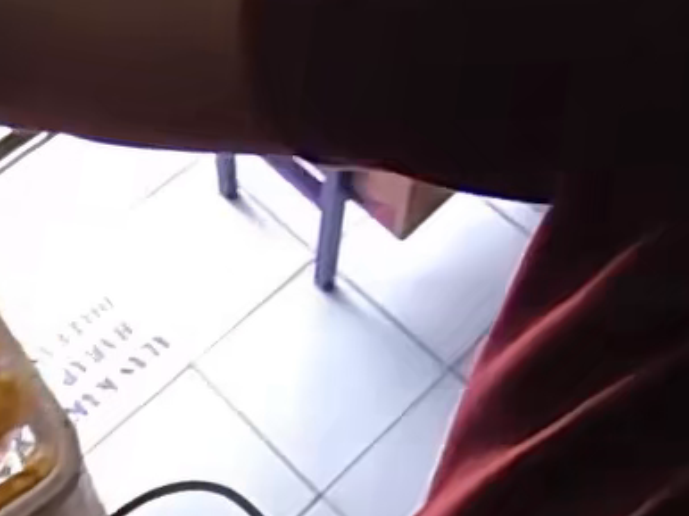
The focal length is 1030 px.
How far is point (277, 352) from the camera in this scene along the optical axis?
1.682 m

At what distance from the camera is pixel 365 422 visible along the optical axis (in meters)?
1.618

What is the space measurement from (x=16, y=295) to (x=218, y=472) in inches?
17.08

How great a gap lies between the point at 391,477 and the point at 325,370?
203 mm

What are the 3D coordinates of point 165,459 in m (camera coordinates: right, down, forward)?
(-0.275, 0.307, 1.581)

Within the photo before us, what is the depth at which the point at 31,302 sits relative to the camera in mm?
1652

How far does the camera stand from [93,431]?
1605 millimetres

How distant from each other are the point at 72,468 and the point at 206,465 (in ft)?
2.418

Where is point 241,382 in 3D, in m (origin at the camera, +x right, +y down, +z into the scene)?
(-0.166, 0.199, 1.664)

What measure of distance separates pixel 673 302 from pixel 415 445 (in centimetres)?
135.3

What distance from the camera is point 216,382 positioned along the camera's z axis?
1.660 m

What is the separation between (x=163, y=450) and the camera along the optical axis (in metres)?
1.593

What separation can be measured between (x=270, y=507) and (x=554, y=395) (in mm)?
1316

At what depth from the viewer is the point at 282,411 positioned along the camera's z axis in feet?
5.368

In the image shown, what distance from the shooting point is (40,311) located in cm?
165.5

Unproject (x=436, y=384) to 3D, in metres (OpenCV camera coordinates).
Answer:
(0.142, 0.197, 1.654)

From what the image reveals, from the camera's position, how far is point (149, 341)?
1.675 metres

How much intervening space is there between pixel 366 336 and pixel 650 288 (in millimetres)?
1435

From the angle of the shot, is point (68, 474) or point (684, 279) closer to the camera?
point (684, 279)
